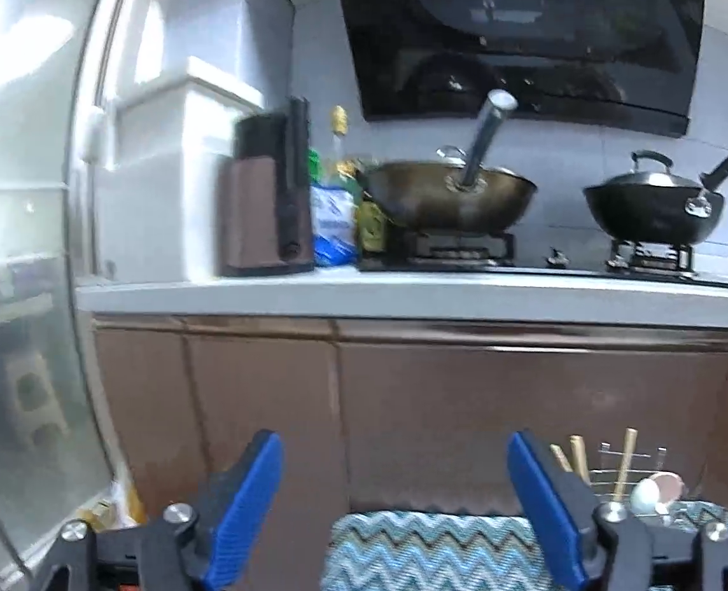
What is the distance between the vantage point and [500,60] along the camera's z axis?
77.1 cm

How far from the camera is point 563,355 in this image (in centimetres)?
43.1

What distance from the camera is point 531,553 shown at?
15.46 inches

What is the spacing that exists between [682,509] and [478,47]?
3.310 ft

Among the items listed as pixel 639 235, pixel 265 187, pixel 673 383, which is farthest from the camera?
pixel 639 235

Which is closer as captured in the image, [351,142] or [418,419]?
[418,419]

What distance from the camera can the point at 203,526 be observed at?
0.225ft

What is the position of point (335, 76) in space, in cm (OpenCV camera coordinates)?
(-9.4, -64.9, 102.7)

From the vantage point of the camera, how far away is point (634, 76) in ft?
2.244

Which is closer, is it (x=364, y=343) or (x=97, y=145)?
(x=364, y=343)

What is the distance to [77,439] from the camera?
0.776 metres

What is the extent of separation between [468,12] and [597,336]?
65.5 cm

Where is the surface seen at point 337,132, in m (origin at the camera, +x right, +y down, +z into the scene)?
(-0.063, -0.363, 0.815)

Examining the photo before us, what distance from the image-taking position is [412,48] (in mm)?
796

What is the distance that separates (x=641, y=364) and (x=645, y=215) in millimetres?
327

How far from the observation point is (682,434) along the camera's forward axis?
0.396 metres

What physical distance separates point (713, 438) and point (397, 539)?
1.659 ft

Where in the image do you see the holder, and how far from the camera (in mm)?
[637,488], 299 mm
